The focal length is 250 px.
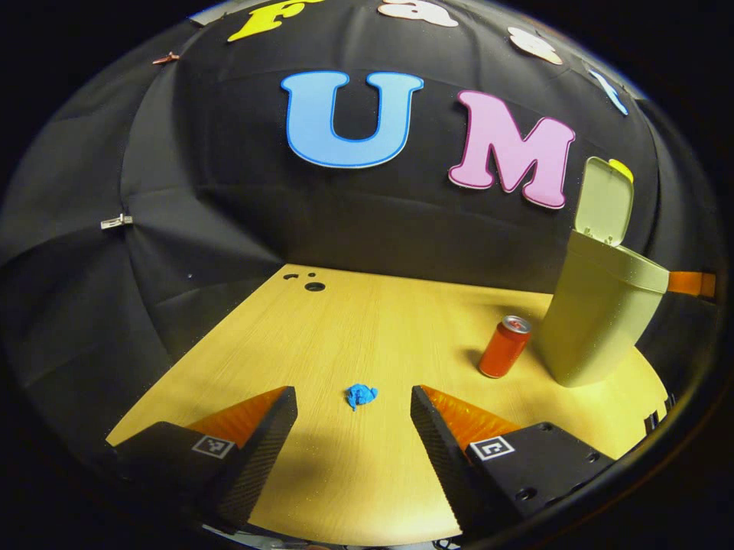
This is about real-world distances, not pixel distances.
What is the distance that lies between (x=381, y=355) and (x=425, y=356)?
80 mm

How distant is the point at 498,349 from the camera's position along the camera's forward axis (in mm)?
334

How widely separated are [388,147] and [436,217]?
0.226 metres

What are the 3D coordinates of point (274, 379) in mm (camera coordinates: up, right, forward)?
(-175, -135, 312)

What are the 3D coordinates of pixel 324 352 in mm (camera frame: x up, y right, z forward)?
(-149, -71, 390)

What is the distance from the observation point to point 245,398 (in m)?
0.265

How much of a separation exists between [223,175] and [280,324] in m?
0.493

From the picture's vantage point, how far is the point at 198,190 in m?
0.555

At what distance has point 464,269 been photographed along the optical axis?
0.658 metres

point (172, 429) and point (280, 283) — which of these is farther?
point (280, 283)

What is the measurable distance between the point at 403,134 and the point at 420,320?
0.487 metres

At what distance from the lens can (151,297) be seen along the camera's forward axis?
0.495 metres

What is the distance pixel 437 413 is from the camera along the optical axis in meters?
0.106

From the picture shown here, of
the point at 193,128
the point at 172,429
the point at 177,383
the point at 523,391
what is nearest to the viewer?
the point at 172,429

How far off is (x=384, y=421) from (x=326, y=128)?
656 mm

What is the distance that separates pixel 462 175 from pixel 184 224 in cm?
76.6

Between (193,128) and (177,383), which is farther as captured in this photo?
(193,128)

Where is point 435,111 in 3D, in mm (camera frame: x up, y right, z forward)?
(437, 169, 440)

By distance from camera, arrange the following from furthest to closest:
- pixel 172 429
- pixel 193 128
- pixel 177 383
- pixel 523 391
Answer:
pixel 193 128 → pixel 523 391 → pixel 177 383 → pixel 172 429

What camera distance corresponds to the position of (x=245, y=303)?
1.677 ft

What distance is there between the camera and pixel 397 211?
59.1 cm

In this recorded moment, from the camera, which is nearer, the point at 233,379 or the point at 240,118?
the point at 233,379

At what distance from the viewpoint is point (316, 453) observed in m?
0.204
